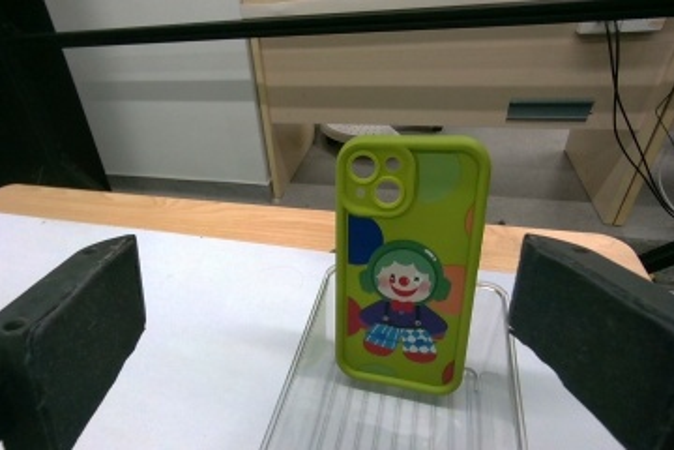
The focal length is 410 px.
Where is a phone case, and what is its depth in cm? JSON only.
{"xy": [412, 179], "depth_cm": 20.3}
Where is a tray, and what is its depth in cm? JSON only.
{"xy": [337, 411], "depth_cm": 24.8}
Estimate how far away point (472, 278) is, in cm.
21.3
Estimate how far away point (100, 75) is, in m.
1.570
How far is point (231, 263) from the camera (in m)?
0.379
